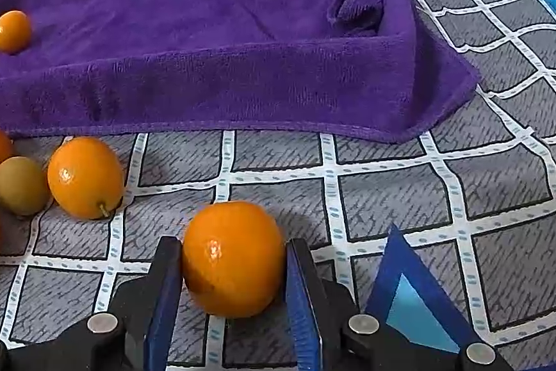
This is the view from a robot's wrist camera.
quick one: does the small yellow-green round fruit at column 20, row 182 move right or left to get to the purple terry towel at column 148, row 32? Right
Locate the purple terry towel at column 148, row 32 first; is the orange at column 234, row 249 on its left or right side in the image? Right
I'm curious, is the orange at column 234, row 249 wider than 7 centimetres? Yes or no? No
does moving the orange at column 234, row 249 to the small yellow-green round fruit at column 20, row 182 mean bringing it closer to the camera or farther from the camera? Farther
